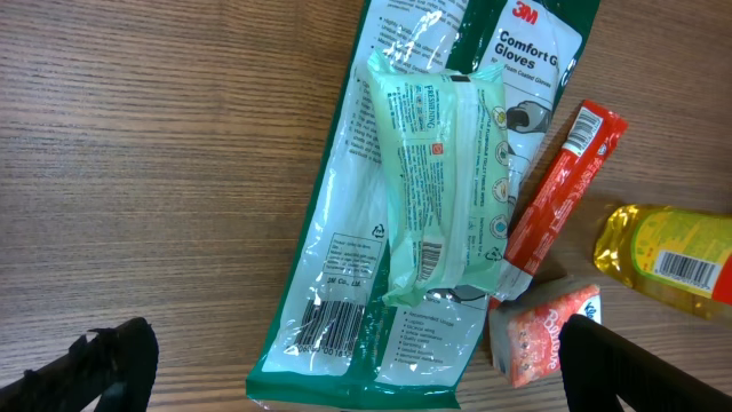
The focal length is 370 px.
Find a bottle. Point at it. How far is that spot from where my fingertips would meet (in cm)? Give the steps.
Where the fingertips would meet: pixel (364, 338), depth: about 9.5 cm
Bottle: pixel (665, 245), depth: about 23.2 cm
Forward = object depth - fingertip depth = 23.2 - 9.5 = 13.7 cm
Right of the fingertips: about 18.9 cm
Down from the fingertips: about -0.9 cm
Total distance = sqrt(forward^2 + right^2 + down^2) = sqrt(13.7^2 + 18.9^2 + (-0.9)^2) = 23.4 cm
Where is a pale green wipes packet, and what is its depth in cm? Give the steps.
Location: (440, 113)
Edge pixels: (435, 74), (448, 287)
Size in the image = sqrt((448 - 435)^2 + (287 - 74)^2) = 213 px
Actual size: about 11.2 cm
Distance = focal length * actual size / size in the image = 370 * 11.2 / 213 = 19.5 cm
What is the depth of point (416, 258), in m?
0.187
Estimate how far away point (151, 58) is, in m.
0.175
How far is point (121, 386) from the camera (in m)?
0.081
